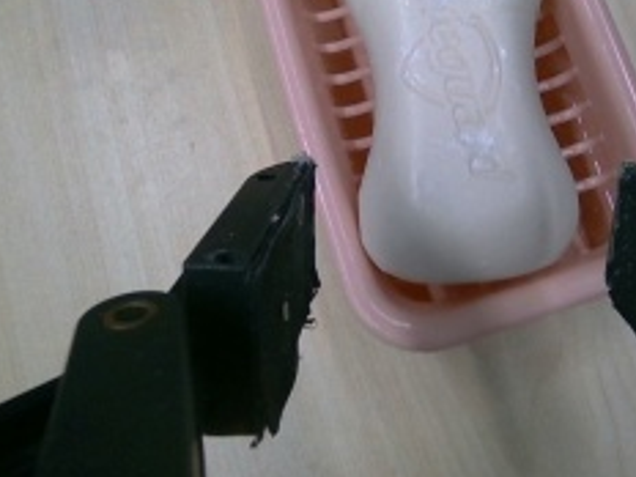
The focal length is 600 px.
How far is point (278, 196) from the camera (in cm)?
8.6
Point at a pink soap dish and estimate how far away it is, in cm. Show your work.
Position in the image: (420, 316)
Opposite edges: (306, 145), (624, 50)
Size in pixels = sqrt((624 - 306)^2 + (145 - 50)^2) = 332 px
Physical size: about 8.3 cm
Distance = focal length * physical size / size in pixels = 600 * 8.3 / 332 = 15.0 cm
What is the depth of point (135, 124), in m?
0.184
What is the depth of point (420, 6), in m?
0.136
